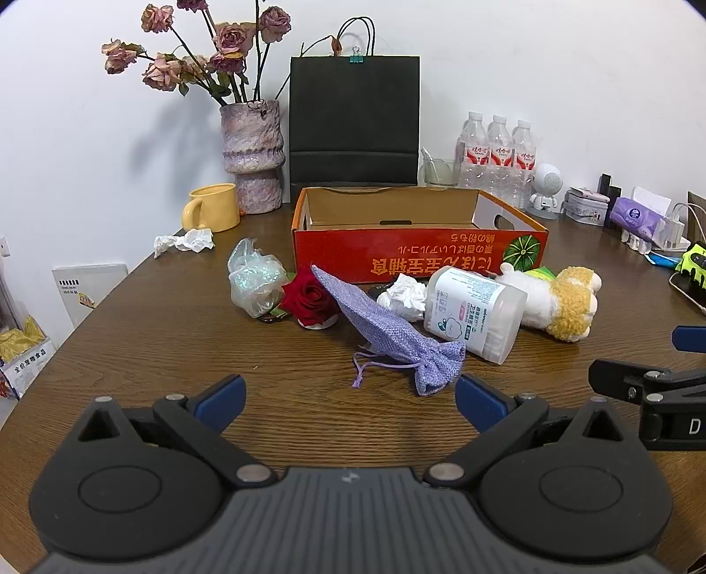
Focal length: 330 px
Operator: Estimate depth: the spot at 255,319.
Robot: Seen from the camera, the spot at 255,319 lies at a depth of 33.8 cm.
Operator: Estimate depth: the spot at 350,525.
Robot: Seen from the camera, the spot at 350,525 lies at a depth of 4.5 cm.
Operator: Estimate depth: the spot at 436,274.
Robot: Seen from the camera, the spot at 436,274 lies at a depth of 28.3 cm.
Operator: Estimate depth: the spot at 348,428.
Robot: Seen from the camera, the spot at 348,428 lies at a depth of 22.0 cm.
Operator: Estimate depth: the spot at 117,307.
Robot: Seen from the camera, the spot at 117,307 lies at a depth of 35.9 cm.
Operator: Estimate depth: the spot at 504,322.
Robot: Seen from the camera, the spot at 504,322 lies at a depth of 24.7 cm.
